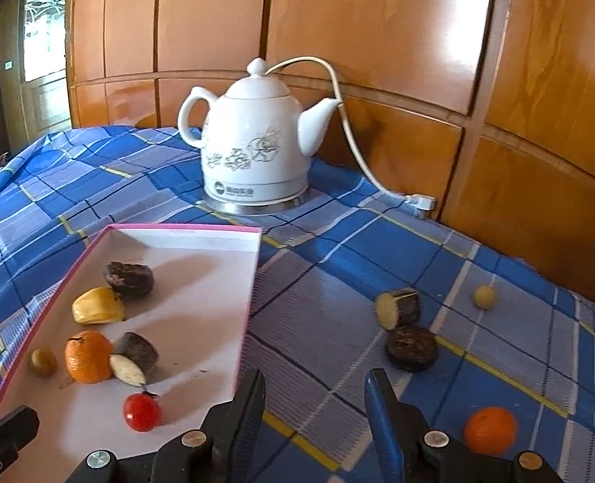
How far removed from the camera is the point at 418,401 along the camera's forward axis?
217 millimetres

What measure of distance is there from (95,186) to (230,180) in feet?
0.987

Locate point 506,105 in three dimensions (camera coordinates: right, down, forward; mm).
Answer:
(268, -193, 341)

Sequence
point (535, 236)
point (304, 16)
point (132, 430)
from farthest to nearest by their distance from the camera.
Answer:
point (304, 16) > point (535, 236) > point (132, 430)

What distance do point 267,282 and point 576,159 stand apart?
42.2 centimetres

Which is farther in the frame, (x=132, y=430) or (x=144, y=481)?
(x=132, y=430)

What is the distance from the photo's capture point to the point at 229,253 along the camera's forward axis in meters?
0.341

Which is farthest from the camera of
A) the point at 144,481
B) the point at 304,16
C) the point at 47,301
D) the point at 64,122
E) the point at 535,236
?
the point at 64,122

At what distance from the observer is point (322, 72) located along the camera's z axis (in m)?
0.486

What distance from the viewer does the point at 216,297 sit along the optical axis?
28.8 cm

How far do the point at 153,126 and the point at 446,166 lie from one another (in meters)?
0.784

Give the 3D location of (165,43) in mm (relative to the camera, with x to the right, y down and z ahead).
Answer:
(-335, -514, 670)

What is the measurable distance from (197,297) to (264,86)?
268 mm

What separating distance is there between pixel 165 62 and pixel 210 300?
2.356 ft

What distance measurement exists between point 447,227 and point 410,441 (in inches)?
16.97

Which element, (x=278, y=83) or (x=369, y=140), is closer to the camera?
(x=278, y=83)

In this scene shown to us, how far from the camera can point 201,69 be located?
0.643m

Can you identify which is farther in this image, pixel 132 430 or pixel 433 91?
pixel 433 91

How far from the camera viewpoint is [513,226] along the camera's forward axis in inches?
15.74

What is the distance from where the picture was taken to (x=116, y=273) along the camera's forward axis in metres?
0.258

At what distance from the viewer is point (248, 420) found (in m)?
0.083

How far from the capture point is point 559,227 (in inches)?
13.80

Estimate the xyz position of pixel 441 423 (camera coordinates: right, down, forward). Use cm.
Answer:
(10.9, 13.5, 20.0)
